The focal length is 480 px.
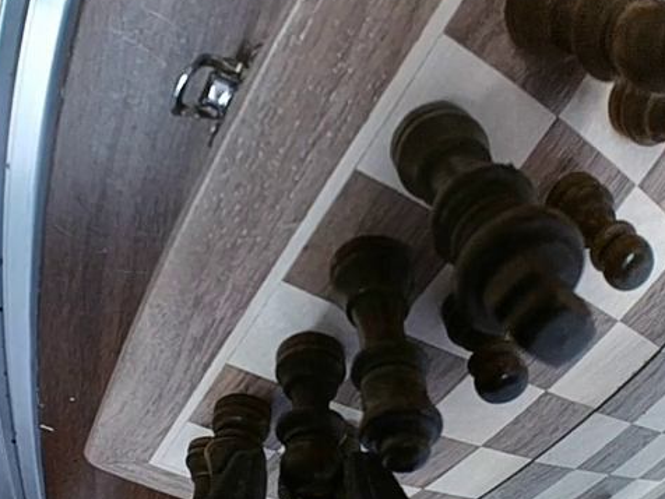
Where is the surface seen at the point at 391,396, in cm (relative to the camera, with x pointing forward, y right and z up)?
(6.6, 0.9, -2.1)

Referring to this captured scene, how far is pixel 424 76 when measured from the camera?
8.1cm

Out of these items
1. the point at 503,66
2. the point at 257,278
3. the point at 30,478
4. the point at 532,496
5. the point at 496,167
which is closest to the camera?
the point at 496,167

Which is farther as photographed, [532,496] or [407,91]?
[532,496]

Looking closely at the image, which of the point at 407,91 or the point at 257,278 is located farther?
the point at 257,278

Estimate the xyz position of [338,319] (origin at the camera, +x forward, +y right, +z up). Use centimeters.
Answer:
(11.1, 0.2, -1.6)

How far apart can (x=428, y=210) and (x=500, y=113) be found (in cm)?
2.4

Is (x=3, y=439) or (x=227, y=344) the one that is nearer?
(x=227, y=344)

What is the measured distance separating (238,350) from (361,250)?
0.043 meters

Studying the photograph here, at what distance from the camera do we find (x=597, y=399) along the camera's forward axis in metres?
0.136

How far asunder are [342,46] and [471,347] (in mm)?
68

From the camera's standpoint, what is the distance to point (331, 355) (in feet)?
0.368

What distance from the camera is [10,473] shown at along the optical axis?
0.662ft

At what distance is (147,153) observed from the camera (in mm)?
110

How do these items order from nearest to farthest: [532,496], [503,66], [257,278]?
[503,66] < [257,278] < [532,496]

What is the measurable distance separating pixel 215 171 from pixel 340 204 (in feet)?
0.083

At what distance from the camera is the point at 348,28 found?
0.247 ft

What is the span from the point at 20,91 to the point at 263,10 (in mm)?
66

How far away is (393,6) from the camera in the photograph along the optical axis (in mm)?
73

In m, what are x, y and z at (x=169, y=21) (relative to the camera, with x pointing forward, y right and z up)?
(0.093, -0.036, 0.051)

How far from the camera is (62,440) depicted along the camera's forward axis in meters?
0.180

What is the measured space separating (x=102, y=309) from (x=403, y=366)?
0.106 metres

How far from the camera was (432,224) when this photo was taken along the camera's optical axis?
63 millimetres
